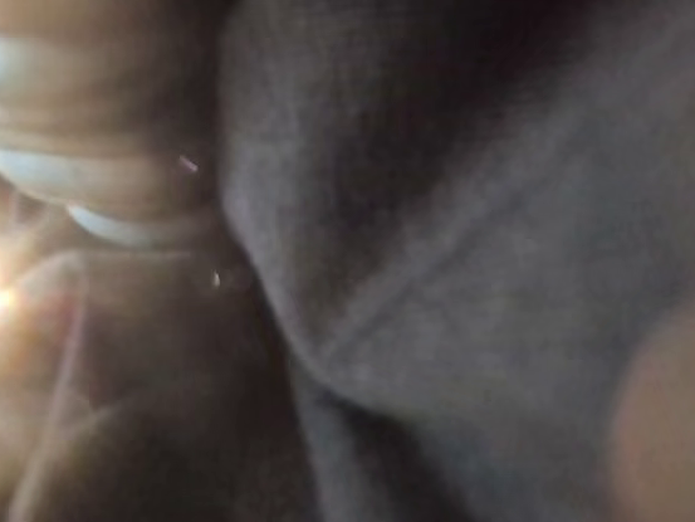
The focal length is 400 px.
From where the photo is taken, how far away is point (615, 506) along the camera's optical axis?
0.087 metres

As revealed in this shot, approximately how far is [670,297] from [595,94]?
0.139 feet

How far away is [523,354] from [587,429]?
20 mm

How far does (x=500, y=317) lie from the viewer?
94 millimetres

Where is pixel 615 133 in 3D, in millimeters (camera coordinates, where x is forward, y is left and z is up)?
(83, -51, 24)

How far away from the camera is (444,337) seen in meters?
0.096

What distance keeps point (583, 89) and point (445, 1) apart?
0.032 m

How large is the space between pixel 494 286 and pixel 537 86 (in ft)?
0.138

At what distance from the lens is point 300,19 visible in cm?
8.4

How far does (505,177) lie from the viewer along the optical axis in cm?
8.9

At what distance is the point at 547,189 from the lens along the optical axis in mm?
89

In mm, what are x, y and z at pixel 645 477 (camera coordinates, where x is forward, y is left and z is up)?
(84, -60, -44)

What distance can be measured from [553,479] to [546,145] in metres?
0.074

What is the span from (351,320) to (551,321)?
0.044m

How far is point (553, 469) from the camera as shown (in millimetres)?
94

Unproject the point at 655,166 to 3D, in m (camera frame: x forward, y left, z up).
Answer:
(0.081, -0.057, 0.017)

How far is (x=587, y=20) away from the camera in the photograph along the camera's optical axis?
0.269ft

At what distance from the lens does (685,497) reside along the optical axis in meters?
0.079
